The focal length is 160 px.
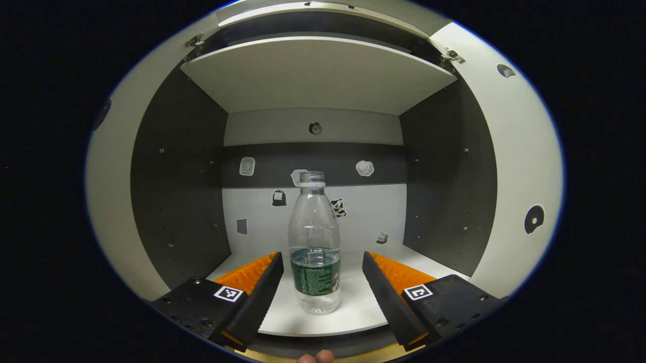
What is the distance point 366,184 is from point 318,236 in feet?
0.893

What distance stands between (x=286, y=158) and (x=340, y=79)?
233 mm

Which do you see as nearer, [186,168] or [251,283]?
[251,283]

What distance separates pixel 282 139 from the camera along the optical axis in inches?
14.45

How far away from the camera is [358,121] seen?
1.298 ft

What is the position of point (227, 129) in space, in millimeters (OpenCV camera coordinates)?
(-245, -162, 347)

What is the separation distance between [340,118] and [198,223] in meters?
0.430

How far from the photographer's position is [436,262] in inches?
10.19

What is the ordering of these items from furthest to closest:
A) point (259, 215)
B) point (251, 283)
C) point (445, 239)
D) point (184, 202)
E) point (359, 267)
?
1. point (259, 215)
2. point (359, 267)
3. point (445, 239)
4. point (184, 202)
5. point (251, 283)

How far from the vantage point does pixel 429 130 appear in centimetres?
29.9

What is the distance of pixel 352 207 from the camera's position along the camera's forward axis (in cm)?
39.1

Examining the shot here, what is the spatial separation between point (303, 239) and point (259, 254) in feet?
0.936

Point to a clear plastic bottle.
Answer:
(314, 247)

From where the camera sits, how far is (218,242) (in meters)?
0.298

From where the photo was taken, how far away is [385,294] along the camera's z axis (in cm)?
8.0

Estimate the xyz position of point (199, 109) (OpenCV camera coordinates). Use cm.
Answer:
(-24.1, -16.8, 21.5)

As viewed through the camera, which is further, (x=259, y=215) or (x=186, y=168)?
(x=259, y=215)

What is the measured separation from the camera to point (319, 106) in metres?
0.374
